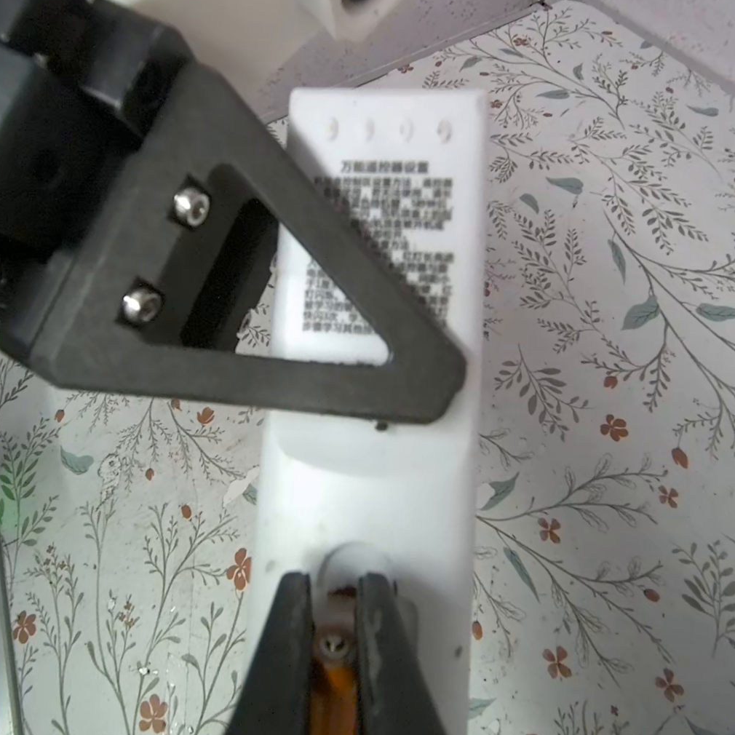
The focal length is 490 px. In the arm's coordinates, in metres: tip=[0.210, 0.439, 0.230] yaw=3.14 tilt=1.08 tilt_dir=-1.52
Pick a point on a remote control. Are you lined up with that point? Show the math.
Remote control: at (368, 496)
Spot straight below the gripper: (330, 602)
Gap right in the image ≈ 0.008 m
Gap up in the image ≈ 0.018 m
Image right, in the arm's axes = (cos(yaw), sin(yaw)) = (cos(3.14), sin(3.14)) = (-1.000, 0.002)
Image up, in the arm's axes = (-sin(yaw), cos(yaw)) = (-0.002, -1.000)
Move = gap right × image right + gap up × image up = 0.008 × (-1.000, 0.002) + 0.018 × (-0.002, -1.000) = (-0.008, -0.018) m
Goal = tip + move = (0.210, 0.439) + (-0.008, -0.018) = (0.202, 0.421) m
Distance to move = √((-0.008)² + (-0.018)²) = 0.01970 m
Lined up (within 0.02 m)? 0.01970 < 0.02, so yes
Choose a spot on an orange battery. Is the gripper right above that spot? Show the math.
Orange battery: at (334, 707)
Spot straight below the gripper: (330, 602)
Gap right in the image ≈ 0.001 m
Gap up in the image ≈ -0.015 m
Image right, in the arm's axes = (cos(yaw), sin(yaw)) = (cos(3.14), sin(3.14)) = (-1.000, 0.002)
Image up, in the arm's axes = (-sin(yaw), cos(yaw)) = (-0.002, -1.000)
Move = gap right × image right + gap up × image up = 0.001 × (-1.000, 0.002) + (-0.015) × (-0.002, -1.000) = (-0.001, 0.015) m
Goal = tip + move = (0.210, 0.439) + (-0.001, 0.015) = (0.209, 0.454) m
Distance to move = √((-0.001)² + 0.015²) = 0.015 m
Lined up (within 0.02 m)? 0.015 < 0.02, so yes
